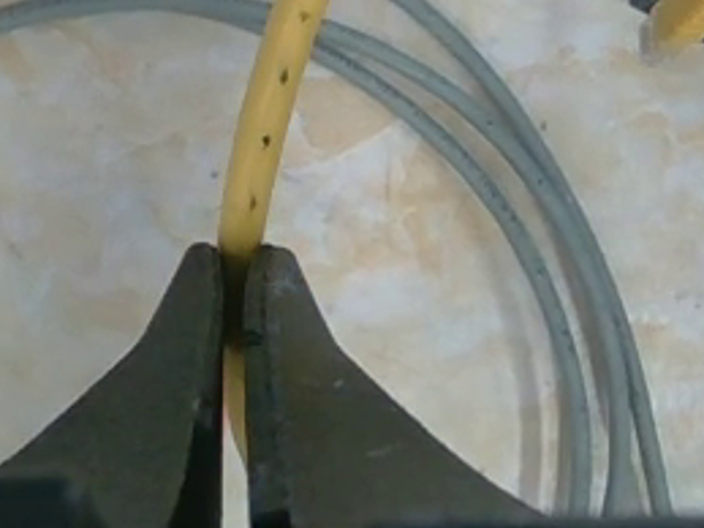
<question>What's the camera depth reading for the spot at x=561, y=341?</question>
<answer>0.380 m.</answer>
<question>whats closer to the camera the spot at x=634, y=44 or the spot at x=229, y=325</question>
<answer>The spot at x=229, y=325.</answer>
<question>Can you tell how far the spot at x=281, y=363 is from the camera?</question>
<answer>0.105 m.</answer>
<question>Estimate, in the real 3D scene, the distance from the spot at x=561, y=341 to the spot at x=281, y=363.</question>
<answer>0.284 m.</answer>
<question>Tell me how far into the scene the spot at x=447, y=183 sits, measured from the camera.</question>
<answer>0.389 m.</answer>
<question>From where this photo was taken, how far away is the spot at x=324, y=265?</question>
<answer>0.383 m.</answer>
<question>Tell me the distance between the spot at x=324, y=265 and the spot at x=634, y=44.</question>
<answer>0.128 m.</answer>
